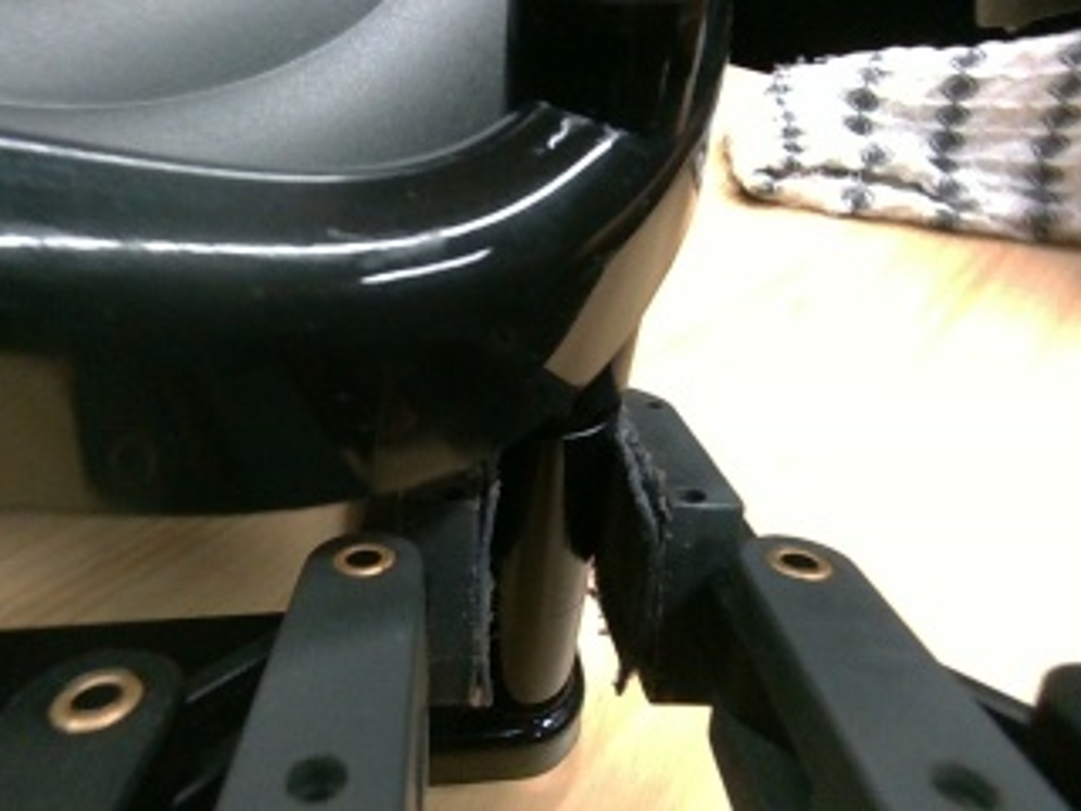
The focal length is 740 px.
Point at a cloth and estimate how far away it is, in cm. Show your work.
Position in the image: (947, 130)
Edges: (947, 49), (966, 230)
Apparent span = √((966 − 947)² + (230 − 49)²) = 182 px
Physical span ≈ 7.0 cm
Depth = focal length × physical span / apparent span = 740 × 7.0 / 182 = 28.5 cm
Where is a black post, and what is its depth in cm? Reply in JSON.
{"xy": [538, 559], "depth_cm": 9.1}
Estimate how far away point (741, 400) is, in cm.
20.6
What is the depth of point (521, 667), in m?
0.100
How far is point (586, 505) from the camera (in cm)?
8.9
